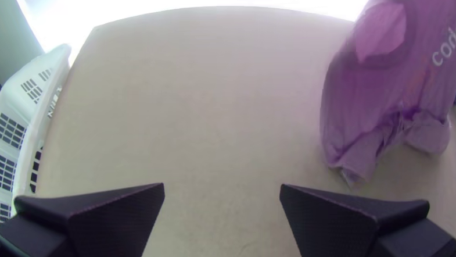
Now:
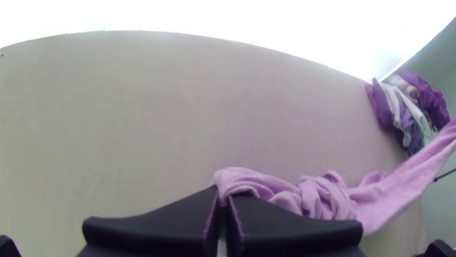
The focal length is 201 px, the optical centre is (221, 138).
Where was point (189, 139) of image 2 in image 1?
[245, 54]
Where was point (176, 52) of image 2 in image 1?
[232, 15]
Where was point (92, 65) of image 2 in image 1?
[175, 25]
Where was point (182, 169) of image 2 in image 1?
[240, 68]
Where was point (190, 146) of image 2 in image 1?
[246, 57]
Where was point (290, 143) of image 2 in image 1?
[322, 62]
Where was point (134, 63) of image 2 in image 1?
[204, 22]
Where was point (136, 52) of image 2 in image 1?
[205, 16]
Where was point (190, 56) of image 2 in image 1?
[242, 16]
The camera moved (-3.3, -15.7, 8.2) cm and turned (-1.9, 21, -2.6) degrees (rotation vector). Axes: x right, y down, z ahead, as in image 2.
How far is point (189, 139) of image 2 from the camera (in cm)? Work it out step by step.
Same point in image 1: (245, 54)
Lens distortion: too large to triangulate
Depth ≈ 23.1 cm
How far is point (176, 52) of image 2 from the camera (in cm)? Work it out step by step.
Same point in image 1: (232, 15)
Lens distortion: too large to triangulate
Depth ≈ 28.2 cm
